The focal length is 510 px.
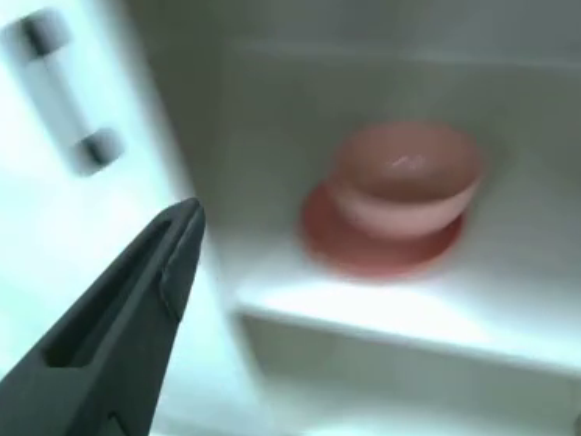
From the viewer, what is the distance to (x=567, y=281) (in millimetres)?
406

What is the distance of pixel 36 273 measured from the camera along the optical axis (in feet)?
1.740

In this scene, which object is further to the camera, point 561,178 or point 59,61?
point 561,178

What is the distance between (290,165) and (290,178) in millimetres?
22

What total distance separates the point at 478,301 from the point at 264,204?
0.244m

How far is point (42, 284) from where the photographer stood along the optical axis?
543 millimetres

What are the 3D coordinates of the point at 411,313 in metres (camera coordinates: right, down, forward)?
(0.103, 0.082, 0.418)

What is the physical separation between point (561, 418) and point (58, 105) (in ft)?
2.011

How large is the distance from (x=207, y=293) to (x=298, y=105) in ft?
1.039

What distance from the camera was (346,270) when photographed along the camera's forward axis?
1.499 feet

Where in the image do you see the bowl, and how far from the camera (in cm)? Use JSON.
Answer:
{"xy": [408, 176], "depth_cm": 50.1}

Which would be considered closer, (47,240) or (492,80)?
(47,240)

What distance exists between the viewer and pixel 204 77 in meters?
0.749

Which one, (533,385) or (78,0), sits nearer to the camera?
(78,0)

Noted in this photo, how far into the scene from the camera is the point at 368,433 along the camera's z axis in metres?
0.624

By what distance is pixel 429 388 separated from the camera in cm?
63.8

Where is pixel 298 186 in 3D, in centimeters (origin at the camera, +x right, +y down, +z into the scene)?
(1.0, -3.4, 55.5)

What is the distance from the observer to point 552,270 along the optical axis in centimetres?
41.6
